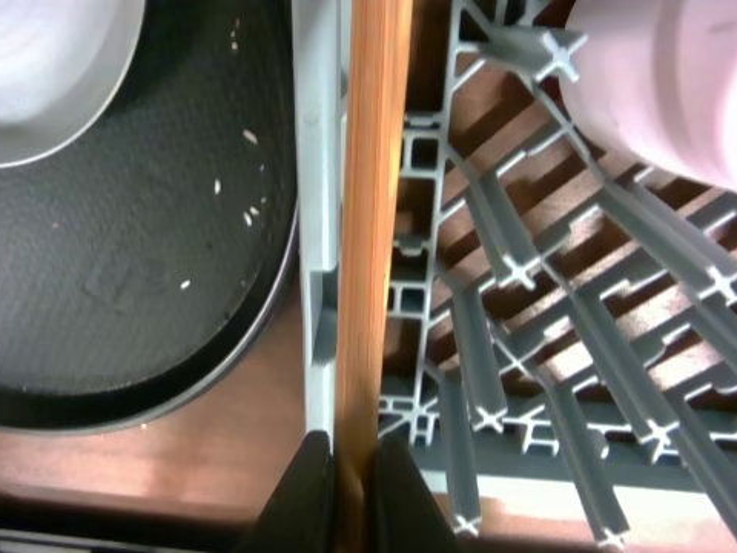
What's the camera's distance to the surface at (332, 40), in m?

0.107

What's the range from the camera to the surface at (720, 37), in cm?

10.0

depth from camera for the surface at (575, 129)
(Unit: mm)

193

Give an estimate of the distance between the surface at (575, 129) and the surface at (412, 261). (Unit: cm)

8.3

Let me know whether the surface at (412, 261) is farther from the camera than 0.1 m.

yes

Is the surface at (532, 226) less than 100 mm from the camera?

no

